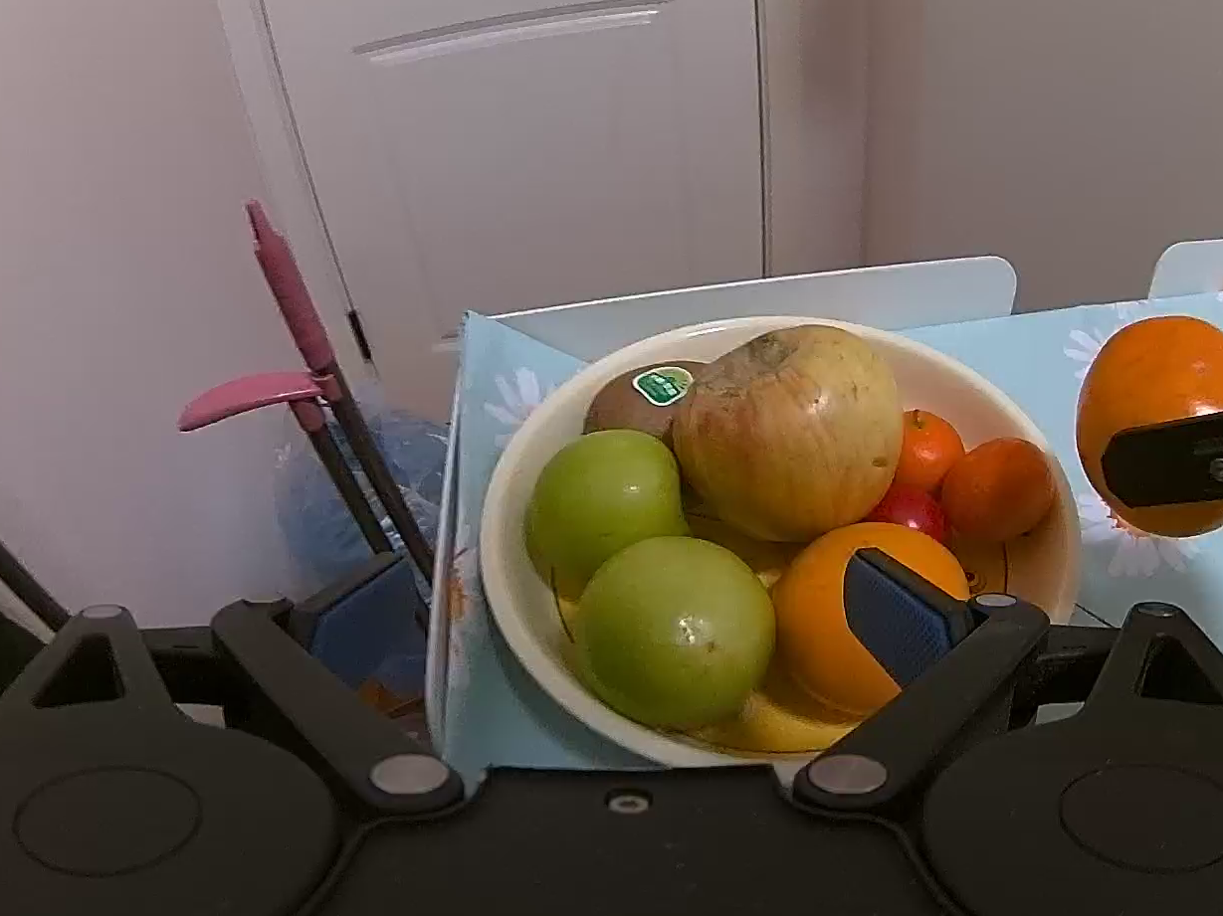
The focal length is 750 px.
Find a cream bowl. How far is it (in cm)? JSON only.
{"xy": [1059, 558], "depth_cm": 20.2}
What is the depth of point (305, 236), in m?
1.185
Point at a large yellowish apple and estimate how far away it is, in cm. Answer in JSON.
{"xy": [789, 436], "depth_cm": 20.5}
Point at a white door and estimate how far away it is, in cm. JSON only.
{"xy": [520, 3], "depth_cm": 100.3}
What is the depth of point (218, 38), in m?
0.910
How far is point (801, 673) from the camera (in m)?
0.189
